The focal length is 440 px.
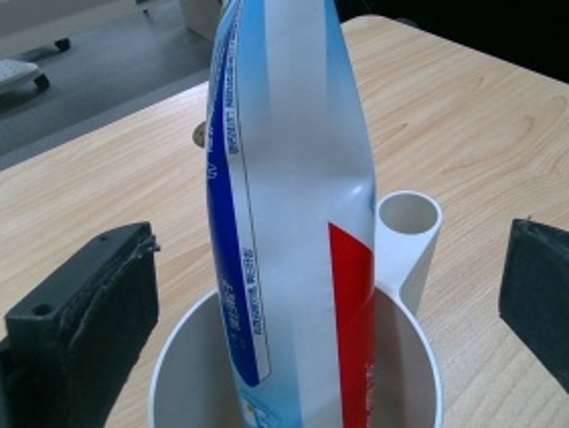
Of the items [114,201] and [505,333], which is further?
[114,201]

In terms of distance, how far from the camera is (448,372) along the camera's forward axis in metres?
0.207

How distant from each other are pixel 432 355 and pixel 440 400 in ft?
0.039

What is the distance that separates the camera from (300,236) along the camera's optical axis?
0.307 ft

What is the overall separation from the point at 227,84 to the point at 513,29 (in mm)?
1178

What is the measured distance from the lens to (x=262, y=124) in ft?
0.291

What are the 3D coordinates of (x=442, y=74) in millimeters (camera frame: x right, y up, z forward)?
(142, 126, 396)

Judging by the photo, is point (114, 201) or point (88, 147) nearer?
point (114, 201)

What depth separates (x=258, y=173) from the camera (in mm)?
91

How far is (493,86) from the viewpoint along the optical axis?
37.4 centimetres

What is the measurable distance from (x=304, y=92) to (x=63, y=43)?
2.233m

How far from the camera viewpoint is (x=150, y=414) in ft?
0.362

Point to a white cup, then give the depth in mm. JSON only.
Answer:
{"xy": [189, 392], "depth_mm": 130}

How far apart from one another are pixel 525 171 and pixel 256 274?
26.6 cm

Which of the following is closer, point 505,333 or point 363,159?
point 363,159

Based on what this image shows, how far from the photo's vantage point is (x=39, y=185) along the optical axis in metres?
0.341

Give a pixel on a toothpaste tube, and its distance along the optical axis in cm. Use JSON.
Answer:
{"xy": [290, 197], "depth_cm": 9.2}

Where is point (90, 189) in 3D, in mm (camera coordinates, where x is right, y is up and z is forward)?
(-148, 18, 332)

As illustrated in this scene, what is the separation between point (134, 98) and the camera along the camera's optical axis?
62.96 inches
